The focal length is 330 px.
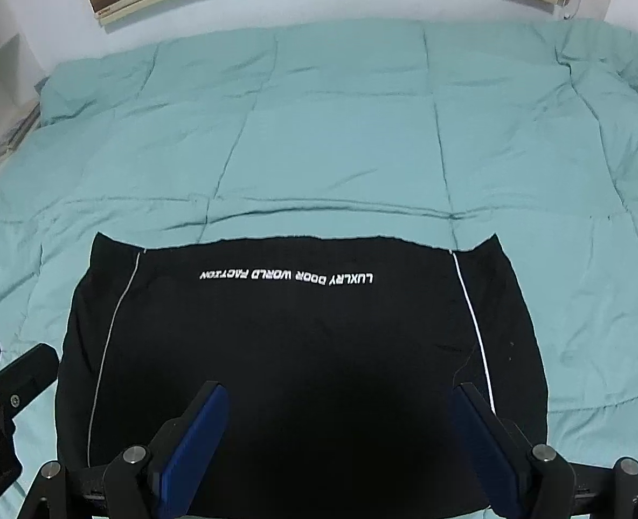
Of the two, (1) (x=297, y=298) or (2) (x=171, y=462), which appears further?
(1) (x=297, y=298)

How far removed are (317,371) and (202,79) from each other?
0.69m

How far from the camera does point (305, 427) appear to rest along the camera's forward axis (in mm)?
257

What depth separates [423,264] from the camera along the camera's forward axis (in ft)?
1.12

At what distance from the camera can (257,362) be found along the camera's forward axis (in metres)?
0.28

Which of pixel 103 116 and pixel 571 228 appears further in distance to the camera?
pixel 103 116

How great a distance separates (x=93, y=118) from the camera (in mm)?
653

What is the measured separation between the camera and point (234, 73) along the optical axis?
0.66m

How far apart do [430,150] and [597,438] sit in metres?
0.49

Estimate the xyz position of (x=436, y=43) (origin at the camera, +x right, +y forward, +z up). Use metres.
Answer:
(0.250, 0.608, 0.500)

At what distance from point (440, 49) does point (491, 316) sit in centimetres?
61.8

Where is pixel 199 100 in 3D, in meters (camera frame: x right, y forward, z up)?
(-0.252, 0.611, 0.337)

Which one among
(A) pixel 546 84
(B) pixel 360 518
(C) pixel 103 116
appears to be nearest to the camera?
(B) pixel 360 518

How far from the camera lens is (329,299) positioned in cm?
30.5

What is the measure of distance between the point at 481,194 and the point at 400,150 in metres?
0.15

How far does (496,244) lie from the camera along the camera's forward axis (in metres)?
0.34

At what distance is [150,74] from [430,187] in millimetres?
763

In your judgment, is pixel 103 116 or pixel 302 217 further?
pixel 103 116

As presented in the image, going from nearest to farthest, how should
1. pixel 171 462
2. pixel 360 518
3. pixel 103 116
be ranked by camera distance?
pixel 171 462 < pixel 360 518 < pixel 103 116

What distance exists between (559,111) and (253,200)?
596 mm

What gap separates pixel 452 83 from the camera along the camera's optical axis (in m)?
0.58

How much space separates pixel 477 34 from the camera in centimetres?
59.7

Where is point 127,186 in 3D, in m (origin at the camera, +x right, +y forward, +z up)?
(-0.339, 0.511, 0.136)
